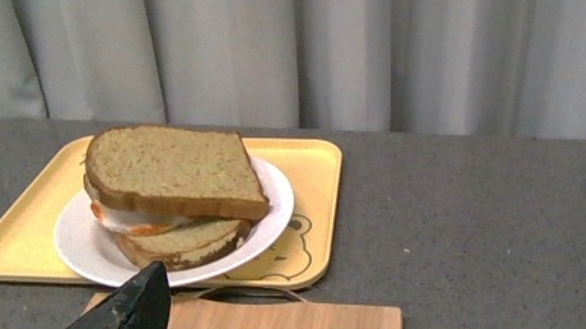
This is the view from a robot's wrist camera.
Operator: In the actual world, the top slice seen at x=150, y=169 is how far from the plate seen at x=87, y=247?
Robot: 8.4 cm
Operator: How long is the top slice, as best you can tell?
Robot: 13.7 cm
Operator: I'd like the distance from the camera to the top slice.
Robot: 49.6 cm
